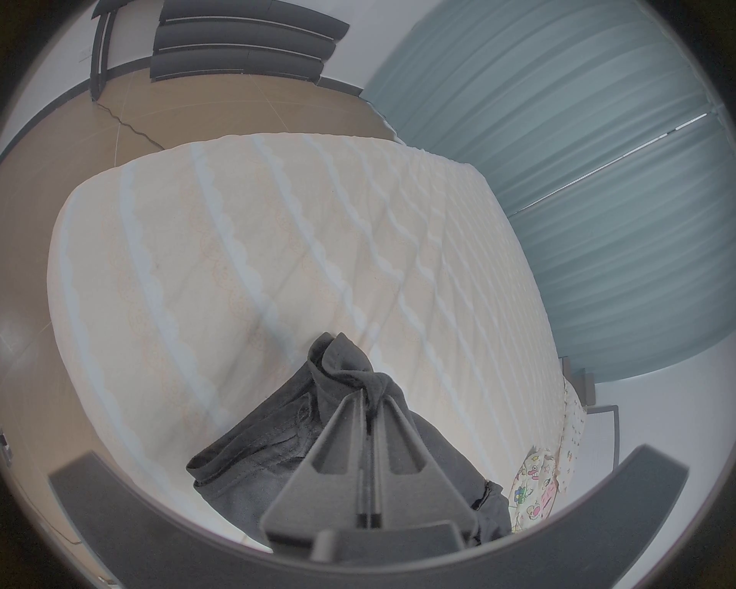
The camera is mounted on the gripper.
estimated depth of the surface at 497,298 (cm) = 46.0
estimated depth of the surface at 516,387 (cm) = 41.6
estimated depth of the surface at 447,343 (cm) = 28.4
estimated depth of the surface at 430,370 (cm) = 24.9
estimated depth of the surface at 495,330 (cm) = 40.1
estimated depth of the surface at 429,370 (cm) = 24.8
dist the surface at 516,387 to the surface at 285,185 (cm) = 64.2
